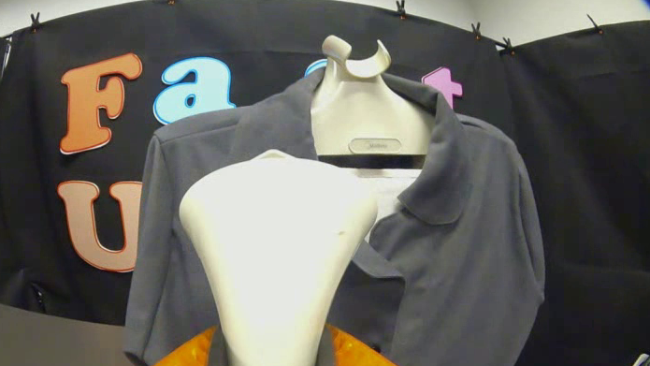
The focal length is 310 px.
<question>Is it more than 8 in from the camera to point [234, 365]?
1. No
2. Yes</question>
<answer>1</answer>
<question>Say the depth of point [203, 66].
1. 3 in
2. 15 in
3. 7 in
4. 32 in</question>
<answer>4</answer>
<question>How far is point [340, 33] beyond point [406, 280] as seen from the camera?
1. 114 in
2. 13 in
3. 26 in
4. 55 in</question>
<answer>3</answer>
